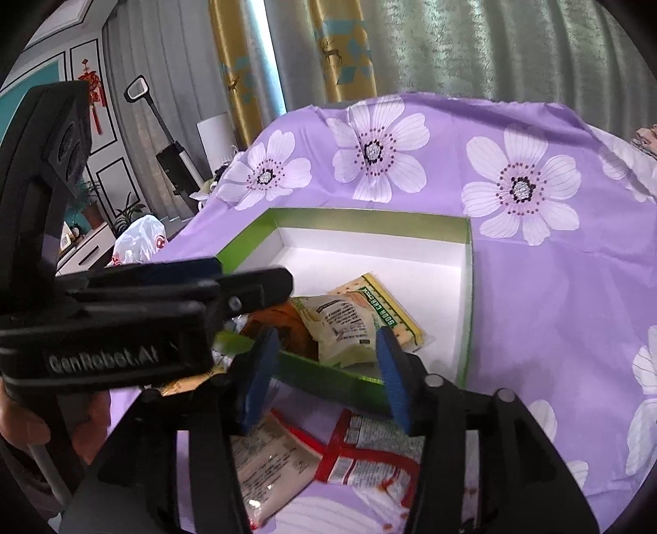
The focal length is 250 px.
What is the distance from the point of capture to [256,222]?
32.4 cm

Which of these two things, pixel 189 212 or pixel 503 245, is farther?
pixel 189 212

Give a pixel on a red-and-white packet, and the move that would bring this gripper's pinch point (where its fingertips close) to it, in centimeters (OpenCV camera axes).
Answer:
(369,455), offset (2.6, 8.9, 0.5)

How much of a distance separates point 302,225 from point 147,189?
88.39 inches

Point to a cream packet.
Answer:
(345, 329)

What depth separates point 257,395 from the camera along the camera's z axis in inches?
3.04

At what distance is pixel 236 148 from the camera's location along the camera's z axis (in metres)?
1.01

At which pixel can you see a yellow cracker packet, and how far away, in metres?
(394, 304), 0.238 metres

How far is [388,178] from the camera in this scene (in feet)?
1.52

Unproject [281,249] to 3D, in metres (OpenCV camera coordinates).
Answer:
(-0.074, -0.028, 0.378)

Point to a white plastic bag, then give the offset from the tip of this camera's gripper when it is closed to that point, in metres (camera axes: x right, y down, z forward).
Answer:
(139, 242), offset (-0.624, -0.121, 0.521)

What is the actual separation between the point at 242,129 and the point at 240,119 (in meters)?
0.05

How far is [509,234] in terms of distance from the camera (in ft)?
1.02

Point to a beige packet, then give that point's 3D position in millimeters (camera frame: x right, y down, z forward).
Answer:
[267,464], at (-46, 144, 139)

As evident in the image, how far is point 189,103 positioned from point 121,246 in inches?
38.67

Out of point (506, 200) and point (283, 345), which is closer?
point (283, 345)

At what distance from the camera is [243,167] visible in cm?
60.1

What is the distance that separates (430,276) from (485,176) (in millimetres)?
242

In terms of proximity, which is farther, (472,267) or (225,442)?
(472,267)

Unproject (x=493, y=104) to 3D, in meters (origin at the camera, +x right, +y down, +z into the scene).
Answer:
(0.267, -0.267, 0.280)

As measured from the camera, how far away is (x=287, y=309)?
0.685 feet

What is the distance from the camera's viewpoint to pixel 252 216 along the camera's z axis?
487 millimetres
